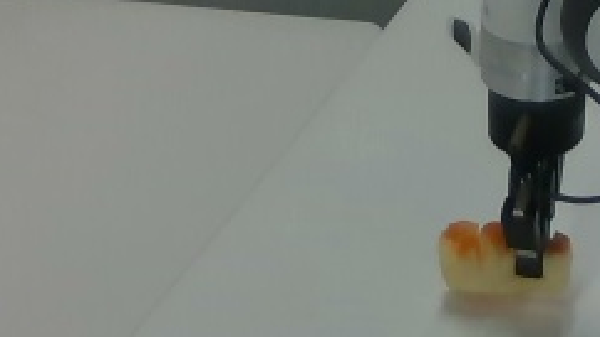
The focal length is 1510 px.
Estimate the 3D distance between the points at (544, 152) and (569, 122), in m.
0.029
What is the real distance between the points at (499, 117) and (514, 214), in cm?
7.4
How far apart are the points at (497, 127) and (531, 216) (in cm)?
7.3
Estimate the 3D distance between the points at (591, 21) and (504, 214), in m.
0.223
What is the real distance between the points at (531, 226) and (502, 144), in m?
0.067
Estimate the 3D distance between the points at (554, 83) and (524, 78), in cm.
2.2
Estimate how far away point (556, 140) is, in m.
1.142
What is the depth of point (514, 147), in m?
1.150
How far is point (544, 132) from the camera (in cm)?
113.5
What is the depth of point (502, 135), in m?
1.151
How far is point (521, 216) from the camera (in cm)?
115.5
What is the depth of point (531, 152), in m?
1.147
